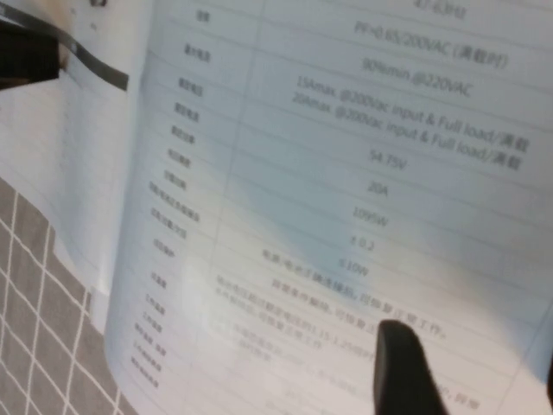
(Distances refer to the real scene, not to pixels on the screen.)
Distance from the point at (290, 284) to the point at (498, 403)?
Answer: Roughly 6.6 cm in a straight line.
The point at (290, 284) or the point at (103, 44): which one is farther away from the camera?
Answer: The point at (103, 44), by depth.
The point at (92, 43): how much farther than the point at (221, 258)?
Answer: It's 8.0 cm farther away.
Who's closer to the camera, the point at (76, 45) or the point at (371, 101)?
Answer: the point at (371, 101)
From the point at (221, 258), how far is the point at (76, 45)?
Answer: It's about 16.3 cm.
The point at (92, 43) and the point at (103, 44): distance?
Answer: Roughly 1.1 cm in a straight line.
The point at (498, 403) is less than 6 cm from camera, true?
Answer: No.
